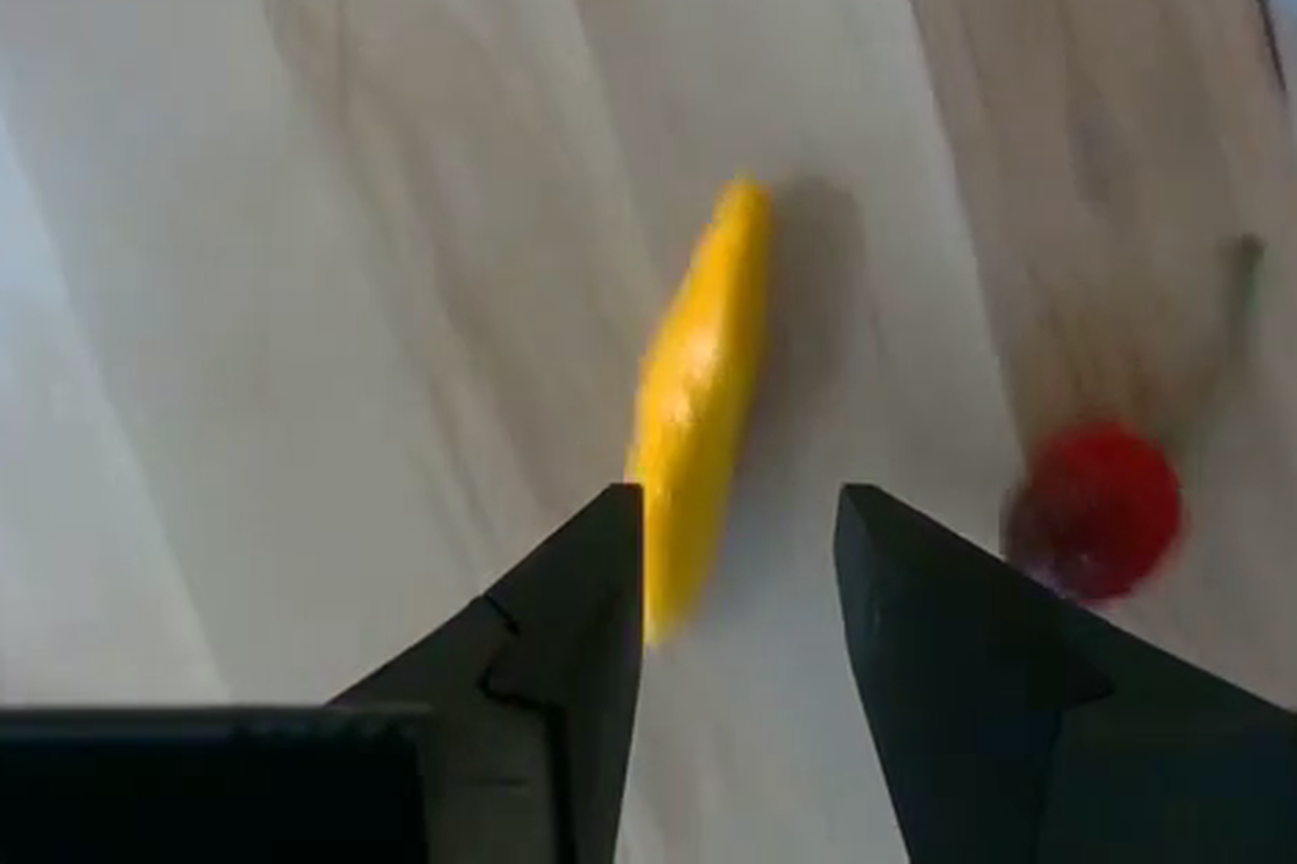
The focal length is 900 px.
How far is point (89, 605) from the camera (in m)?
0.150
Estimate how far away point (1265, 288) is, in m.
0.122
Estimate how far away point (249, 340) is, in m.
0.139
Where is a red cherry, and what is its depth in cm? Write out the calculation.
Location: (1094, 514)
Edge pixels: (1027, 474), (1166, 551)
Size in the image = √((1166 - 1027)² + (551 - 474)²) = 159 px
Actual size ≈ 2.1 cm
Distance from the camera = focal length × actual size / size in the image = 900 × 2.1 / 159 = 11.9 cm
